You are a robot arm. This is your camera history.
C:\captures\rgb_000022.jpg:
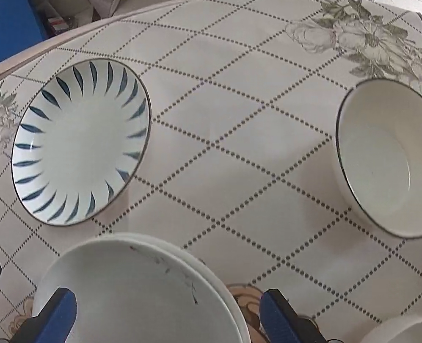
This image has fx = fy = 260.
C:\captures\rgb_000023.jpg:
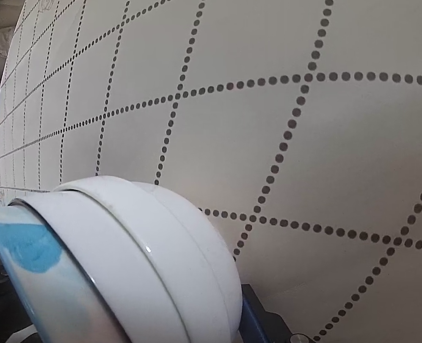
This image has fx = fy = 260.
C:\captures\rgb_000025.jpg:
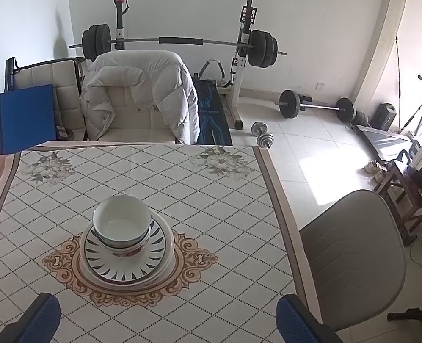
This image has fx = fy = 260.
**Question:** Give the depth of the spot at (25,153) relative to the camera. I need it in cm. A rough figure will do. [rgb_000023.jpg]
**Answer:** approx. 27cm

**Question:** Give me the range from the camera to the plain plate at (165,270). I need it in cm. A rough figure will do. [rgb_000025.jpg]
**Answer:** approx. 55cm

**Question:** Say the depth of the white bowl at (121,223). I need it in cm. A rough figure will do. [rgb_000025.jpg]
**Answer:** approx. 49cm

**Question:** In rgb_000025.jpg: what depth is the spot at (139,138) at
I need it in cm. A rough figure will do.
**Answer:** approx. 133cm

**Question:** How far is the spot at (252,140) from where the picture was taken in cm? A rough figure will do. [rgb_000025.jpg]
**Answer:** approx. 216cm

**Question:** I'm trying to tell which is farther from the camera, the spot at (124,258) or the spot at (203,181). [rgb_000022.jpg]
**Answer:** the spot at (203,181)

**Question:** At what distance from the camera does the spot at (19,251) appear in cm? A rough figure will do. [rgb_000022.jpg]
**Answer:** approx. 25cm

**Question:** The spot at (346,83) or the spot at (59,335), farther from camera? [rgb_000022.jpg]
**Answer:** the spot at (346,83)

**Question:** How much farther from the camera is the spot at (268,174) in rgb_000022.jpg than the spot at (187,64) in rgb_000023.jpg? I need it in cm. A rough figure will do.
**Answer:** 10cm

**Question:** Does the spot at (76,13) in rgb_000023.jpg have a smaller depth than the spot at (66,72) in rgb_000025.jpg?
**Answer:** yes

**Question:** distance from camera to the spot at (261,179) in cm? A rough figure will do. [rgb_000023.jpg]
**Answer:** approx. 11cm

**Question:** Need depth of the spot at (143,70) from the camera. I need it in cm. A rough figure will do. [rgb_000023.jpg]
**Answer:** approx. 14cm

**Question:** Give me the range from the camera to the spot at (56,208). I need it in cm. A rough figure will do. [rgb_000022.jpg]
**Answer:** approx. 23cm

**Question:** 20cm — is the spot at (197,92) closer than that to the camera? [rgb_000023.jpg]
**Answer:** yes

